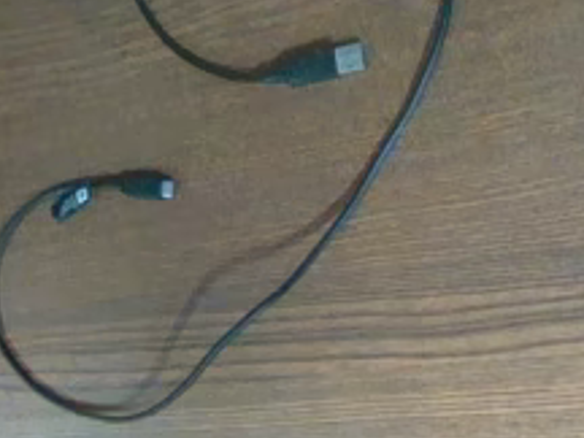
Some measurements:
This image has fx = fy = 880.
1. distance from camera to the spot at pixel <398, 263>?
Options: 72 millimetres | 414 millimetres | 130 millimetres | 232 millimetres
414 millimetres
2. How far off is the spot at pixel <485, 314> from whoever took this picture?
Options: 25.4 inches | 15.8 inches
15.8 inches
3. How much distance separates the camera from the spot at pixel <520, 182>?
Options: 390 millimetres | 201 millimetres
390 millimetres
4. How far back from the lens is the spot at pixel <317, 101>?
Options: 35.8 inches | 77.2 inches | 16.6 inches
16.6 inches
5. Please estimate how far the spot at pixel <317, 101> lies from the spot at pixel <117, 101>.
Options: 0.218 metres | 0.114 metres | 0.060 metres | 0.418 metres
0.114 metres
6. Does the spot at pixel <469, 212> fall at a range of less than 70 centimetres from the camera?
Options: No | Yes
Yes
